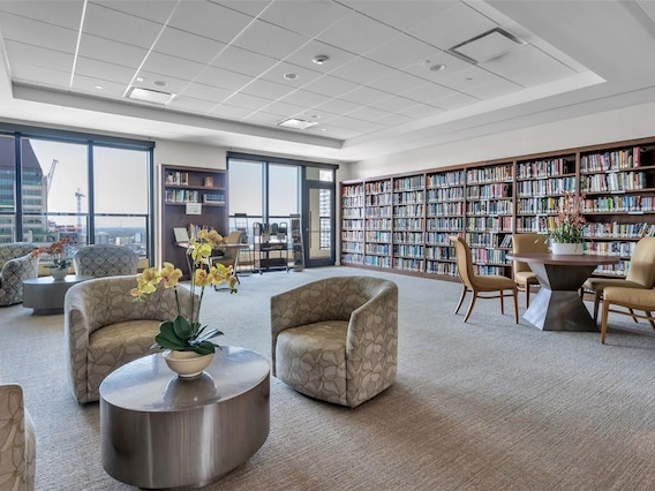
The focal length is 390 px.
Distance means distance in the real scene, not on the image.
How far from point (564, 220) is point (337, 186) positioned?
6611 millimetres

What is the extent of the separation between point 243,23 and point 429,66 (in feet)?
7.55

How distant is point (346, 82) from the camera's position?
5.36 meters

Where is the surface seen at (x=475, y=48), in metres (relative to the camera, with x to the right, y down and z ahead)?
(1.63, -2.17, 4.34)

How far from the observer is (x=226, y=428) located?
172 cm

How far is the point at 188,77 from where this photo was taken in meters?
5.17

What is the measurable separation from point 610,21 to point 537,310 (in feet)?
9.55

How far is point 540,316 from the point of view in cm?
439

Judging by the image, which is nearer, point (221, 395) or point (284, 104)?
point (221, 395)

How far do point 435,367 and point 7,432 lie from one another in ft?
9.05

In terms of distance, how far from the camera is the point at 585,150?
596cm

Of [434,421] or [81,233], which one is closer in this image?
[434,421]

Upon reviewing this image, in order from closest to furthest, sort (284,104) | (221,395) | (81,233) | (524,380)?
1. (221,395)
2. (524,380)
3. (284,104)
4. (81,233)

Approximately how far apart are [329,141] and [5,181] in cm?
604

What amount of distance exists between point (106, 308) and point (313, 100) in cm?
444

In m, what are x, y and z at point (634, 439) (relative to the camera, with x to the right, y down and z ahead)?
(1.65, 1.04, 2.11)

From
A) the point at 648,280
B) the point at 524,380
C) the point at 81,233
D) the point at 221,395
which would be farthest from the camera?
the point at 81,233

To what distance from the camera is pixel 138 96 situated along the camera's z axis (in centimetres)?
584

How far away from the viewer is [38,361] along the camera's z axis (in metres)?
3.29

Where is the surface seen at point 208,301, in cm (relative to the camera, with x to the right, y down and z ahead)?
(-177, 83, 581)

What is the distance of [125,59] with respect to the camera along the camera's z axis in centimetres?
459

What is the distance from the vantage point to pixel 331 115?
6.94 meters

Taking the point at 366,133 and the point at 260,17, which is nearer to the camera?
the point at 260,17
